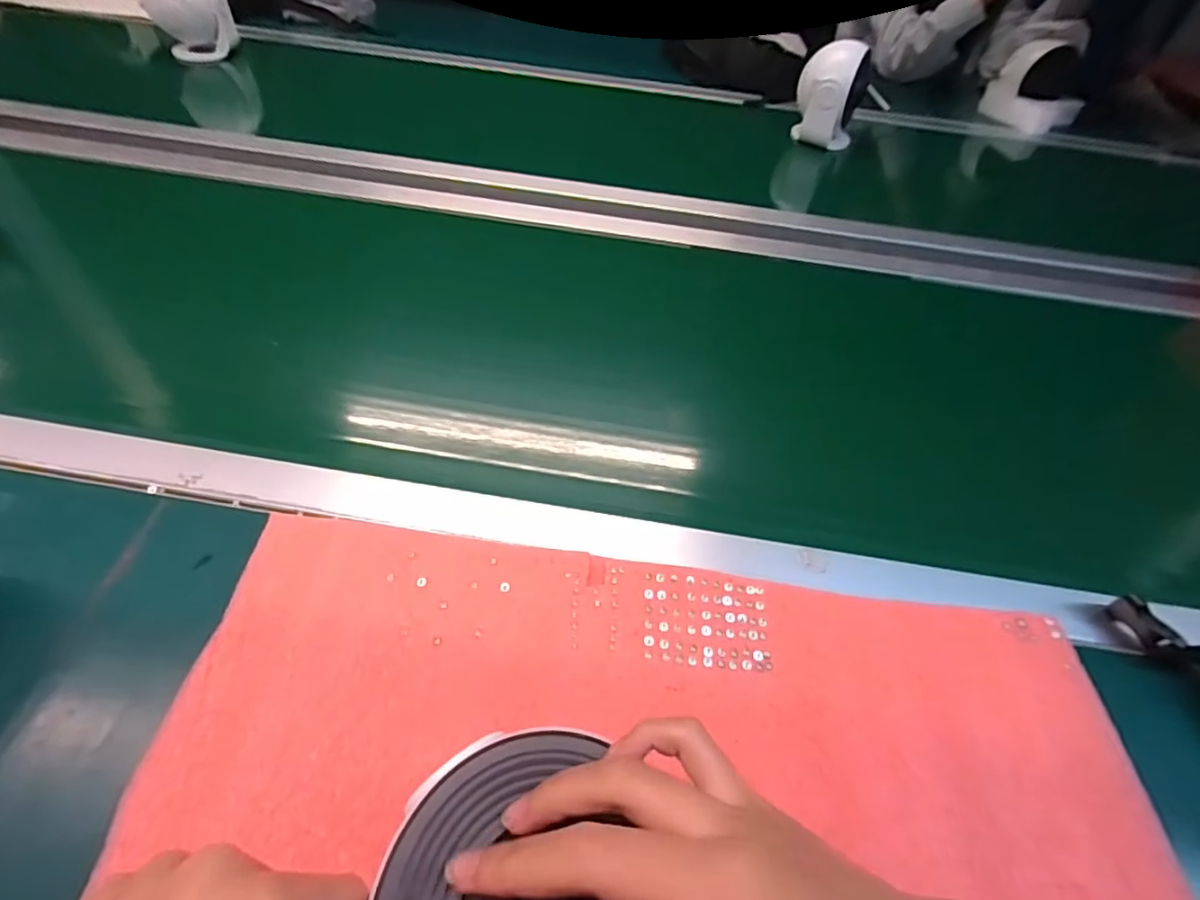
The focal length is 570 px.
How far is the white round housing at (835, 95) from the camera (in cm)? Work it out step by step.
Edge pixels: (850, 38), (818, 148)
Real size ≈ 17.8 cm
Apparent size = √((850 - 818)² + (148 - 38)²) = 115 px
Distance = focal length × real size / apparent size = 570 × 17.8 / 115 = 88.2 cm
